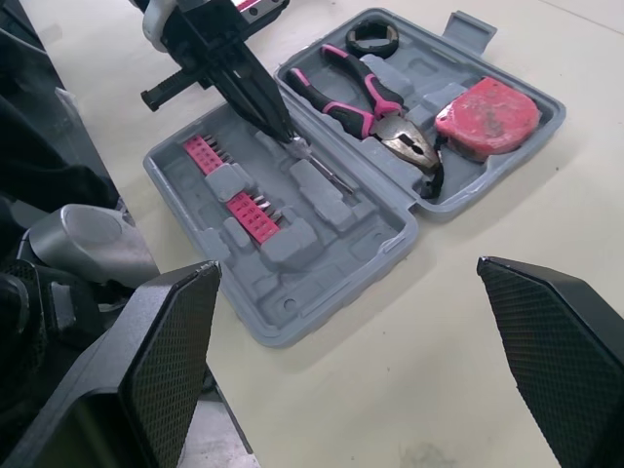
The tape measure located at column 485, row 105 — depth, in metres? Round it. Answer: Close to 0.26 m.
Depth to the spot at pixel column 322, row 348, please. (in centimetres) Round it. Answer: Roughly 23 cm.
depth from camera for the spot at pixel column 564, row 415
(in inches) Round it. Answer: Maybe 3 in.
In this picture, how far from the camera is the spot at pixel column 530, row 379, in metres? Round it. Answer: About 0.08 m.
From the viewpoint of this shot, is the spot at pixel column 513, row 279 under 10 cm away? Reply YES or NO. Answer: YES
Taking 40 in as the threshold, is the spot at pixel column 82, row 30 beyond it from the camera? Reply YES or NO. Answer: NO
